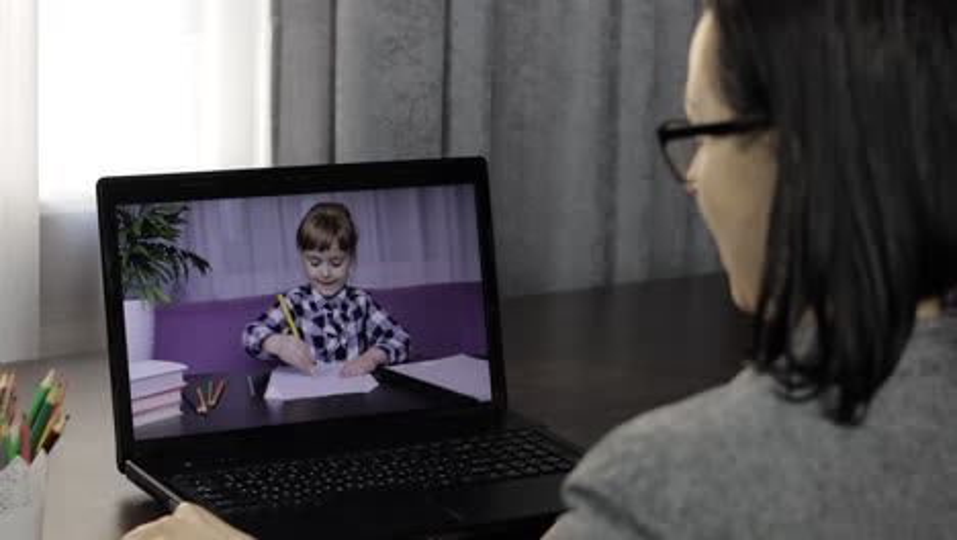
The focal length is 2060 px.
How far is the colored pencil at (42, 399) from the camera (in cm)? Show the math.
Opposite edges: (55, 368), (28, 421)
Real size across the line of sight ≈ 4.5 cm
Size in the image = sqrt((55 - 28)^2 + (421 - 368)^2) = 59 px
Distance from the camera = focal length * real size / size in the image = 2060 * 4.5 / 59 = 157.1 cm
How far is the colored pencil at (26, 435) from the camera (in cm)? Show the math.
Opposite edges: (23, 413), (28, 463)
Real size across the line of sight ≈ 3.7 cm
Size in the image = sqrt((28 - 23)^2 + (463 - 413)^2) = 50 px
Distance from the camera = focal length * real size / size in the image = 2060 * 3.7 / 50 = 152.4 cm
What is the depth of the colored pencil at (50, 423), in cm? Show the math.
Opposite edges: (65, 387), (31, 451)
Real size across the line of sight ≈ 5.5 cm
Size in the image = sqrt((65 - 31)^2 + (451 - 387)^2) = 72 px
Distance from the camera = focal length * real size / size in the image = 2060 * 5.5 / 72 = 157.4 cm
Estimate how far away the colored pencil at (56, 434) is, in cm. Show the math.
Opposite edges: (66, 414), (44, 452)
Real size across the line of sight ≈ 3.4 cm
Size in the image = sqrt((66 - 44)^2 + (452 - 414)^2) = 44 px
Distance from the camera = focal length * real size / size in the image = 2060 * 3.4 / 44 = 159.2 cm
